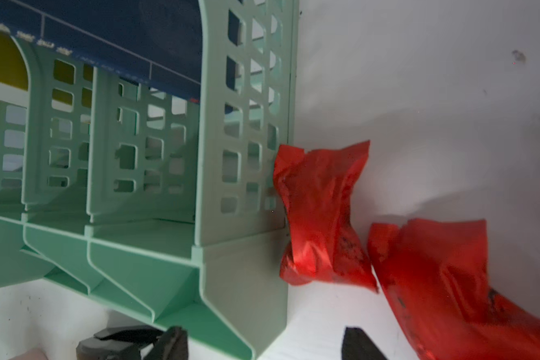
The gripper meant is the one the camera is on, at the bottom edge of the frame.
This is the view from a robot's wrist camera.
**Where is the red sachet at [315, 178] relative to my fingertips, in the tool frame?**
3.0 cm to the right; 2.8 cm up; 6.7 cm forward.

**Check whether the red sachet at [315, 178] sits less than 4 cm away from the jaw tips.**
No.

